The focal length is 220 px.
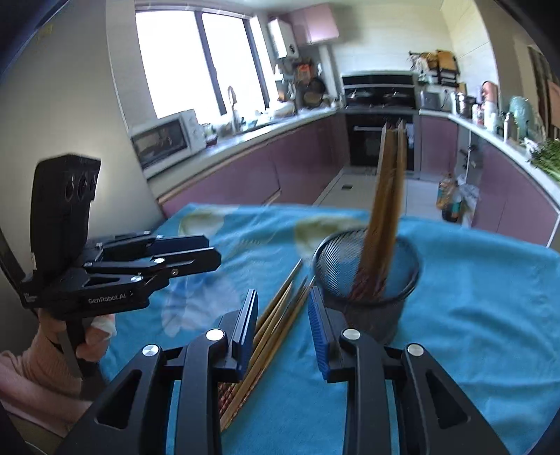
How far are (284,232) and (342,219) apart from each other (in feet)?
0.327

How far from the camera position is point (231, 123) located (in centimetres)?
139.3

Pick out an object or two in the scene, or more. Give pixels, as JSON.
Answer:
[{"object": "black mesh cup", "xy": [376, 320]}]

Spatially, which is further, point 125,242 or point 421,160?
point 421,160

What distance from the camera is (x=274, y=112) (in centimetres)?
179.6

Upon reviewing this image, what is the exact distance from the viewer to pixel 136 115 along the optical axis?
84.9cm

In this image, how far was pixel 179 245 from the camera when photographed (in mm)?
180

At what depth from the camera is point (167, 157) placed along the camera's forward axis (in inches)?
31.75

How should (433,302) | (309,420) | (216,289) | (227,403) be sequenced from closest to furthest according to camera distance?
1. (309,420)
2. (227,403)
3. (433,302)
4. (216,289)

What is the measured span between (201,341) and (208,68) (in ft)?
6.524

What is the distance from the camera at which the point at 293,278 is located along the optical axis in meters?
0.285

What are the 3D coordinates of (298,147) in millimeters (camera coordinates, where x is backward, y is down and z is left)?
(-1385, -657, -116)

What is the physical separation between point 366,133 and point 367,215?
205.7 centimetres

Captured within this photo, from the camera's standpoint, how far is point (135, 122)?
86.2 cm

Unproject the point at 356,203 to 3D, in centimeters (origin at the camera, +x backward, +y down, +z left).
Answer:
(-177.0, -33.8, -65.1)

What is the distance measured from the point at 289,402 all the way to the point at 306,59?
3.057 metres

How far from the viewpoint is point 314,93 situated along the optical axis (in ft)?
7.120

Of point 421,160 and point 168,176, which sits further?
point 421,160
